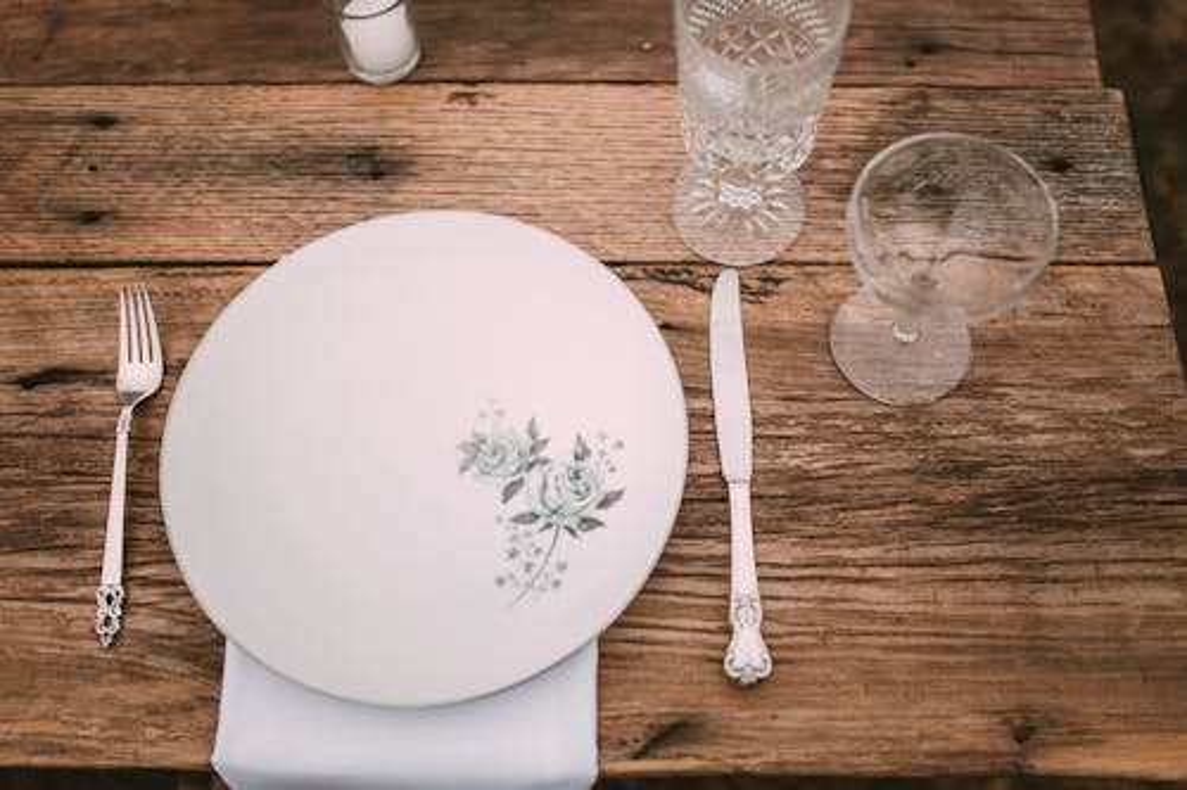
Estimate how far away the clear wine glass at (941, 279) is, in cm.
69.6
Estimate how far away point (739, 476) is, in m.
0.652
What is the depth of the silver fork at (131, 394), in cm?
69.2
